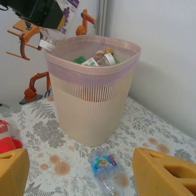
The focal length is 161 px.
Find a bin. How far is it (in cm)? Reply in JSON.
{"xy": [91, 106], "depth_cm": 43.6}
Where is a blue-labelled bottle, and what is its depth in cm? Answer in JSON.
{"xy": [105, 171], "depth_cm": 42.5}
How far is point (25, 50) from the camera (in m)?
0.691
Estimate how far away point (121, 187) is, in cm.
43.4
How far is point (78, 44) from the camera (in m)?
0.577
